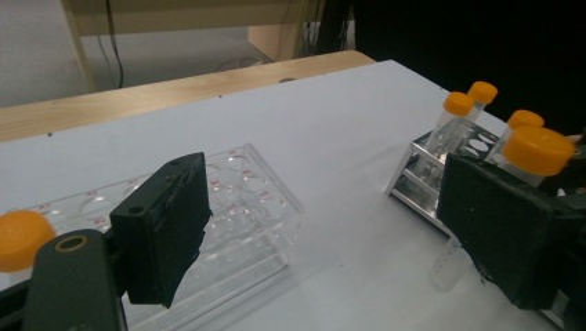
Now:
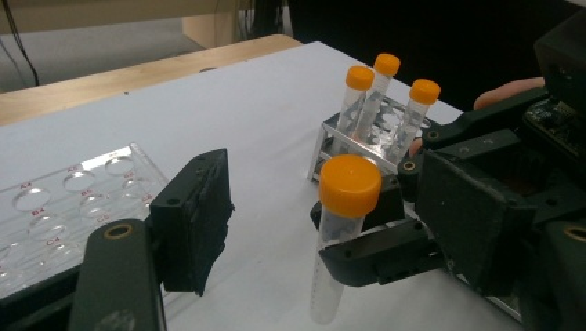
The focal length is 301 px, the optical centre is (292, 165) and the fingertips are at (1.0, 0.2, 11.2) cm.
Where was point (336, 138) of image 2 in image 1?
[421, 158]
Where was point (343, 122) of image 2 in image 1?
[432, 143]
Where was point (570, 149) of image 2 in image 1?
out of view
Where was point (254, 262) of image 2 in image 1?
[336, 265]
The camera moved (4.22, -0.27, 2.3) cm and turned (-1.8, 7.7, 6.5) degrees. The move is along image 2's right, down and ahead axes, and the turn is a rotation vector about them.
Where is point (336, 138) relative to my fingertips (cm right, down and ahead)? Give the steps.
Same point in image 1: (421, 158)
Lens distortion: small
With the camera's turn undone = (421, 158) rotated by (1.8, -7.7, -6.5) degrees = (374, 137)
Disparity in x = 374 - 336 = 38 px
Pixels from centre = 374 - 292 = 82 px
Depth = (focal length · move right - pixels from centre · move ahead) / disparity = (301 · 4.22 - 82 · 2.3) / 38 = (1270.22 - 188.6) / 38 = 1081.62 / 38 = 28.5 cm
Right of the camera = (x - centre x) · depth / focal length = (336 - 292) · 28.5 / 301 = 4.2 cm
Down from the camera = (y - centre y) · depth / focal length = (138 - 165) · 28.5 / 301 = -2.6 cm
Offset = (right, down, depth) - fingertips = (4.2, -2.6, 28.5) - (1.0, 0.2, 11.2) = (3.2, -2.8, 17.3) cm
If I closed now, would that point be between the fingertips? no
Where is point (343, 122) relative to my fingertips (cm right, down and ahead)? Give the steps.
Same point in image 1: (432, 143)
Lens distortion: small
With the camera's turn undone = (432, 143) rotated by (1.8, -7.7, -6.5) degrees = (382, 122)
Disparity in x = 382 - 343 = 39 px
Pixels from centre = 382 - 292 = 90 px
Depth = (focal length · move right - pixels from centre · move ahead) / disparity = (301 · 4.22 - 90 · 2.3) / 39 = (1270.22 - 207) / 39 = 1063.22 / 39 = 27.3 cm
Right of the camera = (x - centre x) · depth / focal length = (343 - 292) · 27.3 / 301 = 4.6 cm
Down from the camera = (y - centre y) · depth / focal length = (122 - 165) · 27.3 / 301 = -3.9 cm
Offset = (right, down, depth) - fingertips = (4.6, -3.9, 27.3) - (1.0, 0.2, 11.2) = (3.6, -4.1, 16.1) cm
If I closed now, would that point be between the fingertips? no
